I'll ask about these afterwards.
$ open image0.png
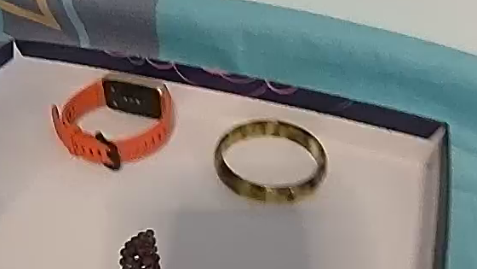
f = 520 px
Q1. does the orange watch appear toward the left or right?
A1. Left.

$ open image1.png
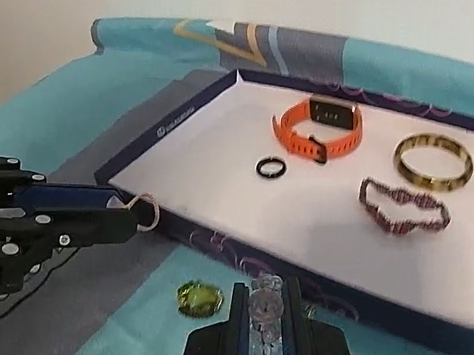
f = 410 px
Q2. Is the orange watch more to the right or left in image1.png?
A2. Right.

